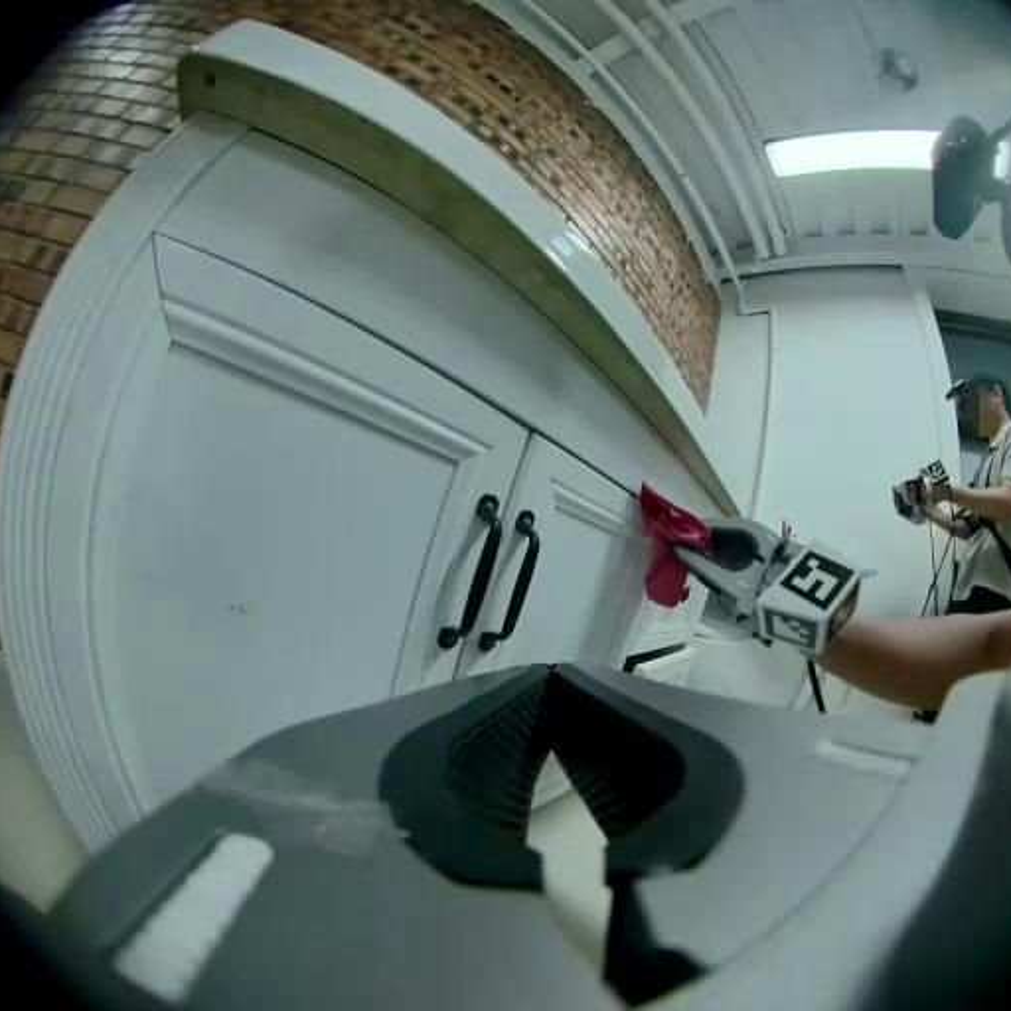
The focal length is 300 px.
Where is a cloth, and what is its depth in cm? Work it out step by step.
Position in the image: (664, 522)
Opposite edges: (654, 546), (709, 543)
Apparent size = sqrt((709 - 654)**2 + (546 - 543)**2) = 55 px
Actual size ~ 6.5 cm
Depth = focal length * actual size / apparent size = 300 * 6.5 / 55 = 35.5 cm
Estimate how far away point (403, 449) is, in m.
0.18
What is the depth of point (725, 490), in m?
0.50
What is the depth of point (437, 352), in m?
0.18
